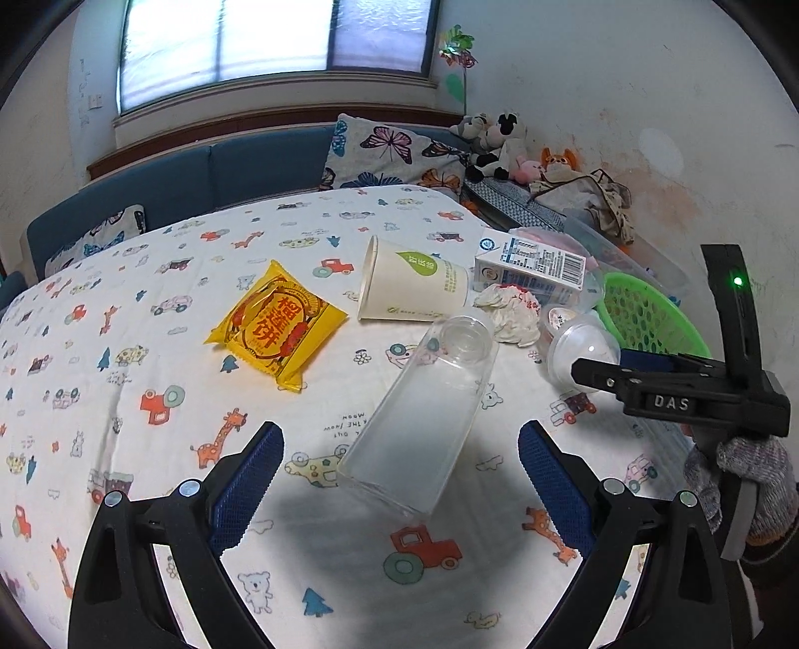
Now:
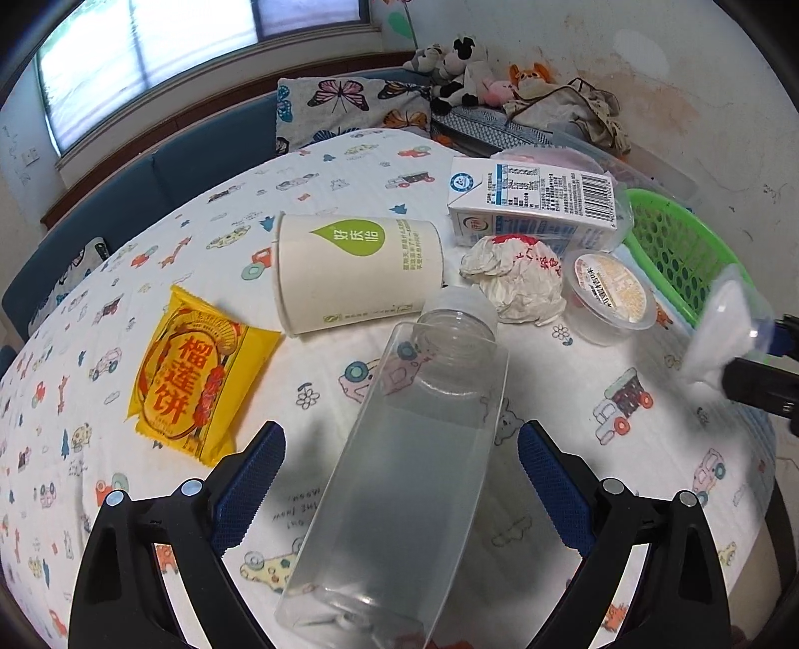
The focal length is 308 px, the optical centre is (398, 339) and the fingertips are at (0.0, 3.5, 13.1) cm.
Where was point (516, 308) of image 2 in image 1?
[506, 330]
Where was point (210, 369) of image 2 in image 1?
[297, 322]
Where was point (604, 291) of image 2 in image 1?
[566, 332]
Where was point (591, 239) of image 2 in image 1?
[564, 297]
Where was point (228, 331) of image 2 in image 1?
[314, 302]
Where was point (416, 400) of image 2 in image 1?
[434, 374]
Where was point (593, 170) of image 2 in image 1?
[577, 252]
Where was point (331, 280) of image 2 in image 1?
[400, 285]
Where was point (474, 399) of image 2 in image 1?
[471, 380]
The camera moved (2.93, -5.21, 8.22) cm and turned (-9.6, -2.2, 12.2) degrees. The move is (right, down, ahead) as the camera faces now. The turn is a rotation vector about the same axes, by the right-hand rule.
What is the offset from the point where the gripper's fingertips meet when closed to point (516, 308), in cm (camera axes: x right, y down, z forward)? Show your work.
In image 1: (506, 330)
Lens distortion: small
Without the rotation = (506, 330) rotated by (9.6, 2.2, -12.2) degrees = (512, 252)
Shift in y = 252 - 308 = -56 px
Pixels from centre = 252 - 339 = -87 px
Depth = (focal length · move down - pixels from centre · move ahead) / shift = (308 · (-5.21) - (-87) · 8.22) / (-56) = (-1604.68 - (-715.14)) / (-56) = -889.54 / (-56) = 15.9 cm
Right of the camera ≈ 6.4 cm
Down from the camera ≈ -1.7 cm
Offset = (right, down, depth) - fingertips = (6.4, -1.7, 15.9) - (0.0, 3.5, 13.1) = (6.4, -5.2, 2.8) cm
Between the fingers? no
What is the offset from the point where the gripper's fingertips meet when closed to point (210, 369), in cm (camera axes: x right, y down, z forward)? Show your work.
In image 1: (297, 322)
Lens distortion: too large to triangulate
Depth by eye ≈ 14.7 cm
Right of the camera ≈ -10.4 cm
Down from the camera ≈ 1.7 cm
Offset = (right, down, depth) - fingertips = (-10.4, 1.7, 14.7) - (0.0, 3.5, 13.1) = (-10.4, -1.8, 1.6) cm
Between the fingers? no
